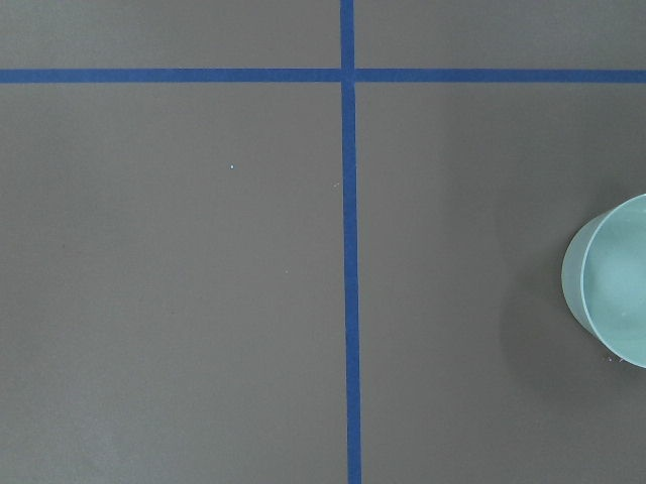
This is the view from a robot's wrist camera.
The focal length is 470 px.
* **pixel (240, 35) depth (metres):** 0.34
* **depth at the green cup near (610, 283) (metres):** 0.35
* **pixel (423, 363) depth from viewpoint (metres):** 0.35
* **estimated depth of pixel (260, 366) (metres):** 0.35
* **pixel (260, 366) / the green cup near (610, 283) distance (metres):** 0.27
* **pixel (28, 362) depth from viewpoint (metres):** 0.34
* **camera-to-pixel (508, 94) distance (metres):** 0.35
